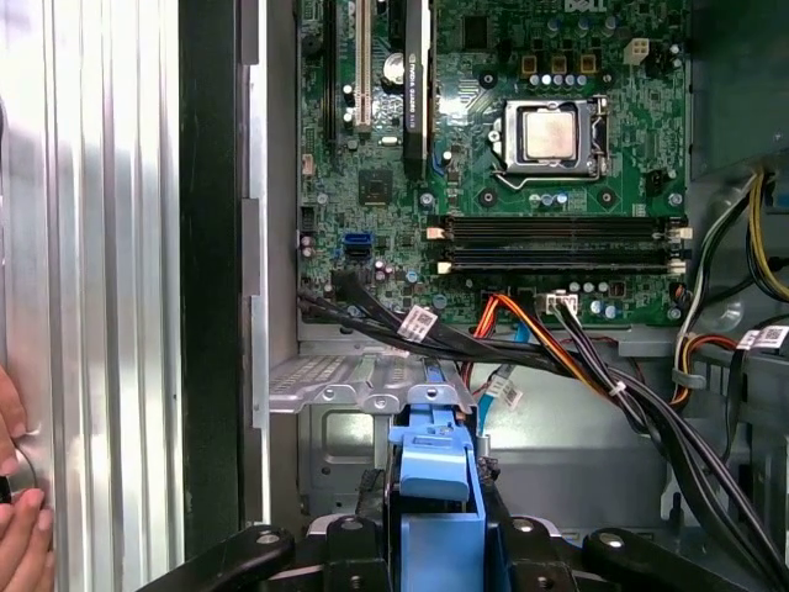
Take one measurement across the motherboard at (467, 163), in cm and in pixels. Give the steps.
Physical size ~ 24.4 cm
Opposite edges: (301, 163), (686, 163)
Size in pixels = 686 - 301 = 385 px
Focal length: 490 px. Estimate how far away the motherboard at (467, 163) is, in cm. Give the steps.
Depth = focal length * physical size / size in pixels = 490 * 24.4 / 385 = 31.1 cm
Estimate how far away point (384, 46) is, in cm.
30.6
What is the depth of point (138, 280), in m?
0.333
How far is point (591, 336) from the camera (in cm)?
32.0
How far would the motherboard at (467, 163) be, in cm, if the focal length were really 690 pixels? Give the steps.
Depth = focal length * physical size / size in pixels = 690 * 24.4 / 385 = 43.7 cm
